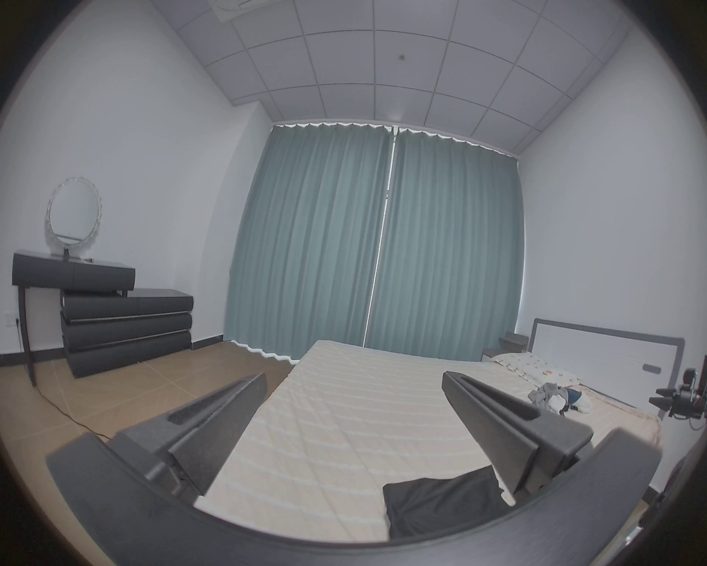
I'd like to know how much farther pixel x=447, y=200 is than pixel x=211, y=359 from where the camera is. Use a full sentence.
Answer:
Along the optical axis, pixel x=447, y=200 lies beyond pixel x=211, y=359 by 37 cm.
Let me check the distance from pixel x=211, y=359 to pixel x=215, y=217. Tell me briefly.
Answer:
The straight-line distance between pixel x=211, y=359 and pixel x=215, y=217 is 138 cm.
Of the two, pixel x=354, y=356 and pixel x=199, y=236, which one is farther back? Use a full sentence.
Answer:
In terms of distance to the camera, between pixel x=354, y=356 and pixel x=199, y=236 the larger belongs to pixel x=199, y=236.
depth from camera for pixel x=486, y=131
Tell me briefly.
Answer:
Pixel x=486, y=131 has a depth from the camera of 157 cm.
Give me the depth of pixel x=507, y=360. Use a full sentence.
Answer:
In this image, the depth of pixel x=507, y=360 is roughly 129 cm.
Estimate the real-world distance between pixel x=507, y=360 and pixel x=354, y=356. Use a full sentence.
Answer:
A string stretched from pixel x=507, y=360 to pixel x=354, y=356 would measure 132 cm.
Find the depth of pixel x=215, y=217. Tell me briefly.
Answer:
Pixel x=215, y=217 is at a depth of 162 cm.
